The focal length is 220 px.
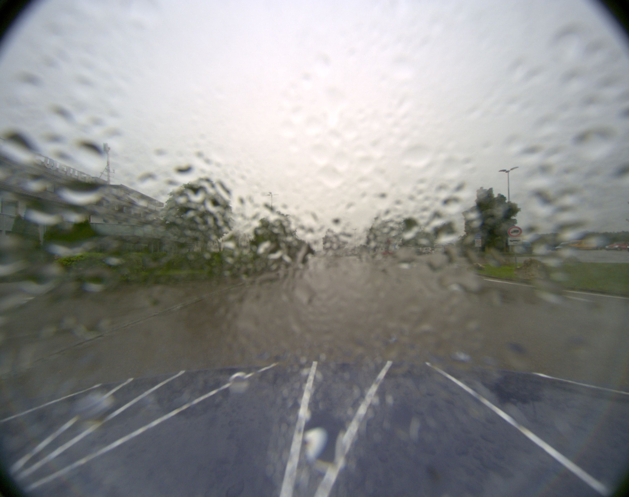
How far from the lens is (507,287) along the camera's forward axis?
8631mm

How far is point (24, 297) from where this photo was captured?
816cm

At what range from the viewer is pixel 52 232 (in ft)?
44.7

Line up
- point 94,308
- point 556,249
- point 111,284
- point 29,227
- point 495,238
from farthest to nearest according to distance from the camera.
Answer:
point 556,249
point 495,238
point 29,227
point 111,284
point 94,308

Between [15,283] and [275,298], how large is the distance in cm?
1396

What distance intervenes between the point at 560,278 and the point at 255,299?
44.2 ft

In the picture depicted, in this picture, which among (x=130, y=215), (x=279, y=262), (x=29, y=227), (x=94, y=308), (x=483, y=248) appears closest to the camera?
(x=94, y=308)

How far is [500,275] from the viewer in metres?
11.1

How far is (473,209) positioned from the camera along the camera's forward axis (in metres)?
25.9

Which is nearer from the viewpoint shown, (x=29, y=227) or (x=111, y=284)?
(x=111, y=284)

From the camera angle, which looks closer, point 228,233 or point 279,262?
point 228,233

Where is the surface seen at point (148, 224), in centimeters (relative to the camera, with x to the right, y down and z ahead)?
(-2726, -429, 3606)

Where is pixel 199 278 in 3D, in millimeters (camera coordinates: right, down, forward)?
(-6058, 1443, 11488)

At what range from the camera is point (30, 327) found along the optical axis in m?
5.12

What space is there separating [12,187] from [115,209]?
40.6 feet

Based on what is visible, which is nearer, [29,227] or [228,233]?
[29,227]

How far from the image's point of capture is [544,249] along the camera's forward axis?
64.0 metres

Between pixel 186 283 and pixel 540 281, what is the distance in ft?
51.3

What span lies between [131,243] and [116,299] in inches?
861

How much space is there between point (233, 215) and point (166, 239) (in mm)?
11164

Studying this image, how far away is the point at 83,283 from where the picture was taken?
8540 millimetres

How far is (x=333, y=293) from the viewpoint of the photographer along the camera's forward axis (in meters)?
8.24

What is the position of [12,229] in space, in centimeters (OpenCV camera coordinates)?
(-1877, -130, 1366)
